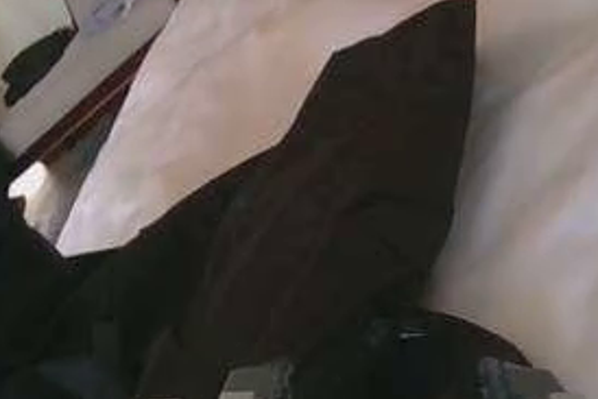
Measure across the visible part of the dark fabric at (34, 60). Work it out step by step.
Physical span ≈ 39.4 cm
Edge pixels: (7, 88), (66, 29)
Span in pixels = √((66 - 7)² + (88 - 29)²) = 83 px
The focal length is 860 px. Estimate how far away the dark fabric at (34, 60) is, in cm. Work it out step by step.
Depth = focal length · physical span / span in pixels = 860 · 39.4 / 83 = 408.2 cm
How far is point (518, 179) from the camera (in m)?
0.361
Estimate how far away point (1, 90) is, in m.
4.399
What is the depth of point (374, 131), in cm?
38.7
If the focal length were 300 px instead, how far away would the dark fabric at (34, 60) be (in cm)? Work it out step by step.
Depth = focal length · physical span / span in pixels = 300 · 39.4 / 83 = 142.4 cm
